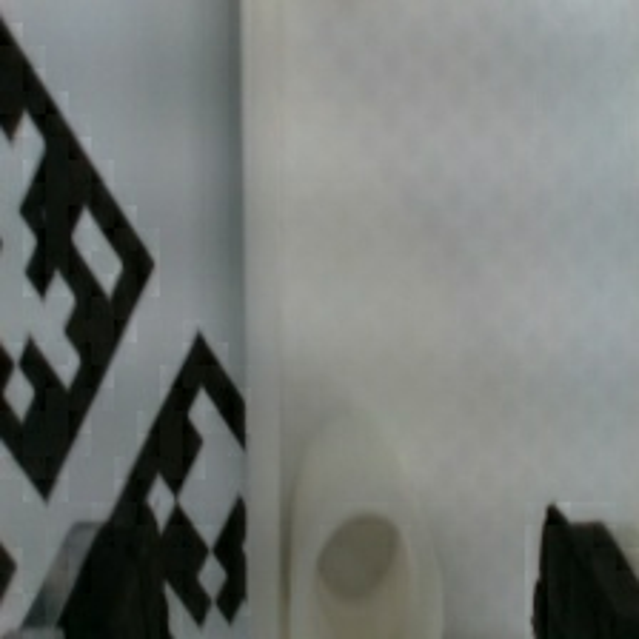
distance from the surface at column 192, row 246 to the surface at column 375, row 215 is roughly 5 centimeters
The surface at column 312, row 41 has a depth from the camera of 11 centimeters.
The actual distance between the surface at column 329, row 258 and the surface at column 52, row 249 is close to 7 centimeters.
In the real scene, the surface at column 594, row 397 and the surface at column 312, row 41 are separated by 9 centimeters, point to point.
